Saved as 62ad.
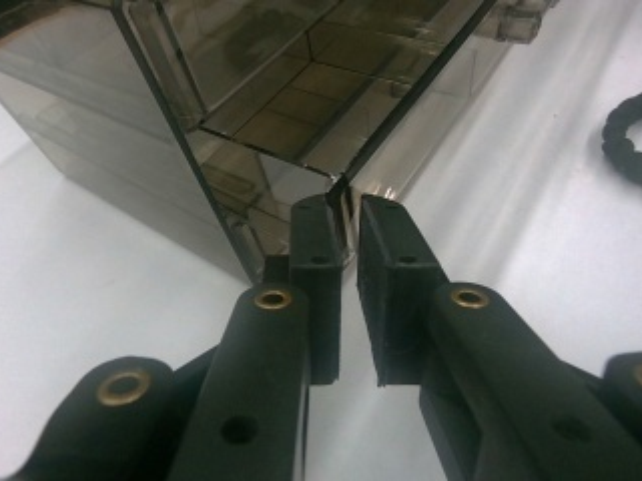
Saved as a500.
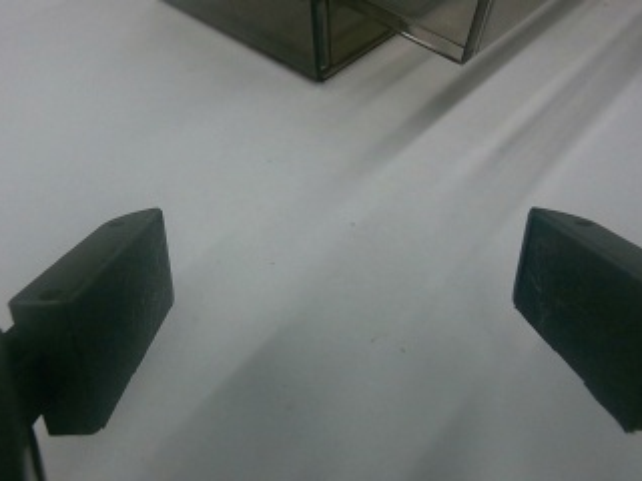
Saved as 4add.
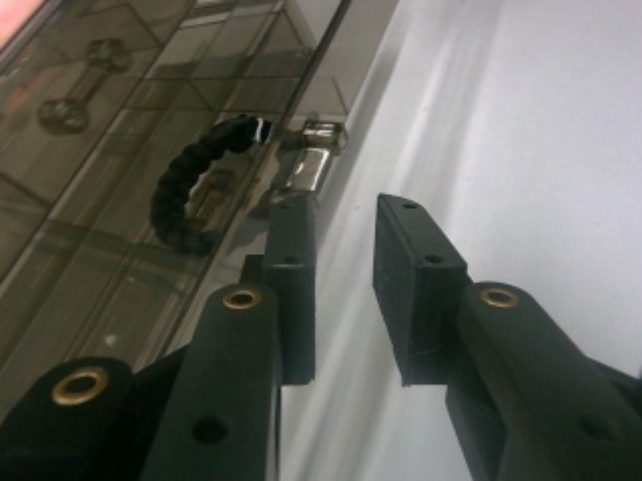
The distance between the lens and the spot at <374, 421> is 13.4 cm.
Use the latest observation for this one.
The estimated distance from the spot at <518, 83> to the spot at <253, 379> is 17.2 cm.
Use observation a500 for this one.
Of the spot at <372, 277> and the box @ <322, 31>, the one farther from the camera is the box @ <322, 31>.
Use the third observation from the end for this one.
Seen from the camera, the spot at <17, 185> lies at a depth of 21.8 cm.
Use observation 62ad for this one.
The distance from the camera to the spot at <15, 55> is 13.1 cm.
